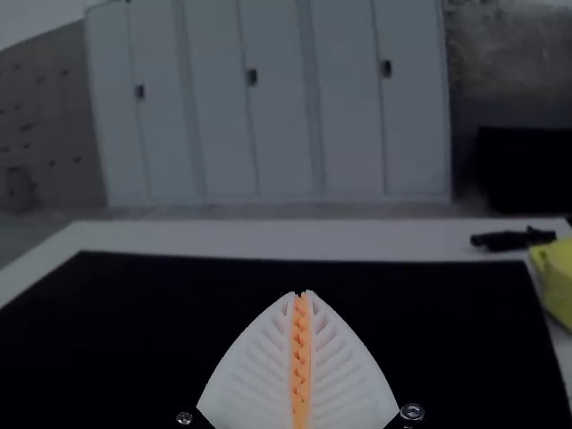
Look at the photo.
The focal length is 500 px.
From the camera's point of view, is point (162,110) more than 2 m away? (yes/no) Answer: yes
Is the camera closer to point (147,197) than to point (541,124)? (yes/no) Answer: no
How far into the scene is point (114,235), counting from the camera? Round it. Answer: around 1.2 m
How far is point (162,110) away from point (130,189)? Round it. Answer: around 0.8 m
What distance is point (130,189) from the camera at? Round it. Answer: around 4.0 m
Tell me the distance from the viewpoint to point (276,206). Round it. Answer: around 3.7 m
Point (541,124) is how far from point (147,197)? Round it. Answer: around 3.2 m
Report the point-to-point distance between point (114,235) and point (276,206). Round it. Answer: around 2.5 m
